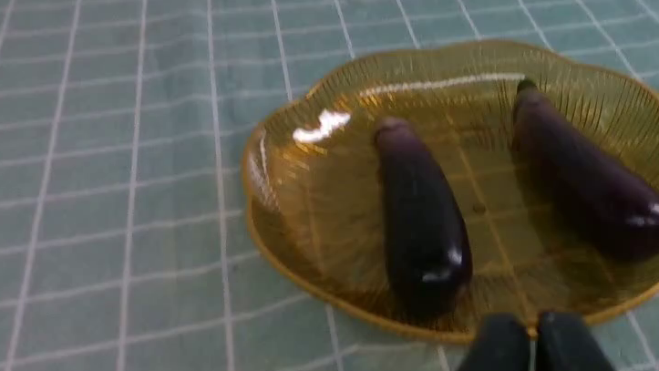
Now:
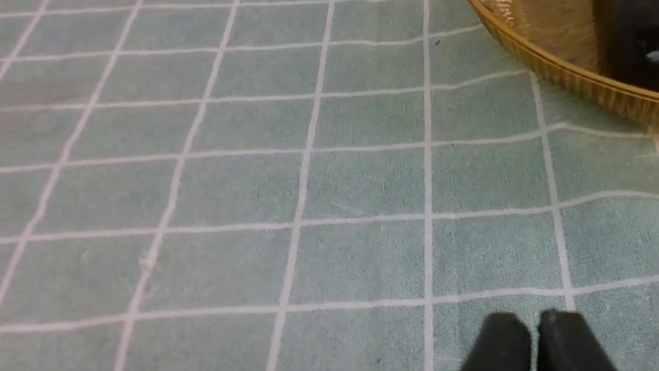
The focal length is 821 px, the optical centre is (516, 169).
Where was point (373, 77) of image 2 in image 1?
[176, 313]
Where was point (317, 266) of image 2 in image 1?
out of view
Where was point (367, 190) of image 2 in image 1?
out of view
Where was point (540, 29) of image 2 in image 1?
[332, 241]
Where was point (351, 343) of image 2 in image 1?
out of view
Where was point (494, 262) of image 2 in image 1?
out of view
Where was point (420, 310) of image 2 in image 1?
out of view
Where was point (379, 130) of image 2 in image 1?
out of view
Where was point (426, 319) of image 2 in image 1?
out of view
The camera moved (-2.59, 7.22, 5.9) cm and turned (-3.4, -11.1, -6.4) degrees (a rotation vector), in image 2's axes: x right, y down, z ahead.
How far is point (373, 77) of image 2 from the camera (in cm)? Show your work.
In image 1: (176, 313)
Lens distortion: small
Corrected for the turn = (176, 313) rotated by (3.4, 11.1, 6.4) degrees = (342, 229)
Disparity in y = 229 - 77 = 152 px
Pixels from centre = 229 - 169 = 60 px
Depth = (focal length · move down - pixels from centre · move ahead) / disparity = (821 · 7.22 - 60 · 5.9) / 152 = (5927.62 - 354) / 152 = 5573.62 / 152 = 36.7 cm
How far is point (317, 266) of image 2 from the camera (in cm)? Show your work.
In image 1: out of view, so can't triangulate
Estimated depth ≈ 28.3 cm
